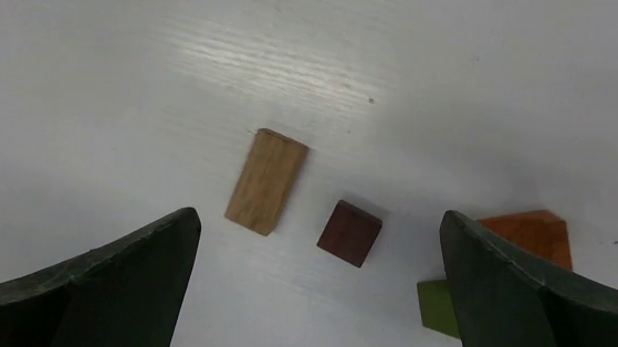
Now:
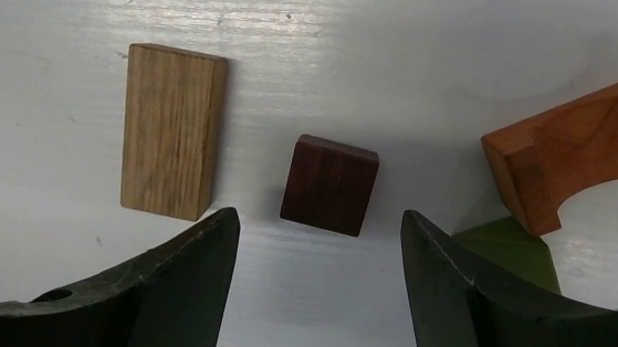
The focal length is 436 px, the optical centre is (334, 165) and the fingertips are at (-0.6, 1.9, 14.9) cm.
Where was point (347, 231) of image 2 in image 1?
[354, 263]
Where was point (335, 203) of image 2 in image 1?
[351, 244]
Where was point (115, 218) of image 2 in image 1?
[214, 223]
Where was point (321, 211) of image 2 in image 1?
[341, 247]
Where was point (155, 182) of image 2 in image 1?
[249, 208]
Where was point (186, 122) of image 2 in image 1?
[277, 177]
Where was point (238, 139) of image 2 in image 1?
[302, 194]
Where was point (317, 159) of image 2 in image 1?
[346, 215]
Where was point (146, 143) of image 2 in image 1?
[250, 184]
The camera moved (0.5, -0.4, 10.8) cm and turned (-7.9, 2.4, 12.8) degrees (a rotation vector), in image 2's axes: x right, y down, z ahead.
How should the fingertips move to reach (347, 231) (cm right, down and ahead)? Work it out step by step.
Match in image 1: (354, 263)
Lens distortion: small
Without the rotation = (354, 263) rotated by (7.9, -2.4, -12.8) degrees = (350, 197)
Parallax in y = 197 - 231 = -34 px
Pixels from centre = 197 - 165 = 32 px
Depth = (focal length · move down - pixels from centre · move ahead) / parallax = (436 · (-0.4) - 32 · 10.8) / (-34) = (-174.4 - 345.6) / (-34) = -520 / (-34) = 15.3 cm
Right of the camera = (x - centre x) · depth / focal length = (347 - 334) · 15.3 / 436 = 0.5 cm
Down from the camera = (y - centre y) · depth / focal length = (231 - 165) · 15.3 / 436 = 2.3 cm
Offset = (right, down, depth) - fingertips = (0.5, 2.3, 15.3) - (-0.6, 1.9, 14.9) = (1.1, 0.4, 0.4) cm
Would the fingertips close on that exact spot? yes
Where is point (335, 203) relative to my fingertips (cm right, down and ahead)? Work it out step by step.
Match in image 1: (351, 244)
Lens distortion: small
Without the rotation = (351, 244) rotated by (7.9, -2.4, -12.8) degrees = (343, 180)
Parallax in y = 180 - 203 = -23 px
Pixels from centre = 180 - 165 = 15 px
Depth = (focal length · move down - pixels from centre · move ahead) / parallax = (436 · (-0.4) - 15 · 10.8) / (-23) = (-174.4 - 162) / (-23) = -336.4 / (-23) = 14.6 cm
Right of the camera = (x - centre x) · depth / focal length = (335 - 334) · 14.6 / 436 = 0.0 cm
Down from the camera = (y - centre y) · depth / focal length = (203 - 165) · 14.6 / 436 = 1.3 cm
Offset = (right, down, depth) - fingertips = (0.0, 1.3, 14.6) - (-0.6, 1.9, 14.9) = (0.6, -0.6, -0.3) cm
Would the fingertips close on that exact spot? yes
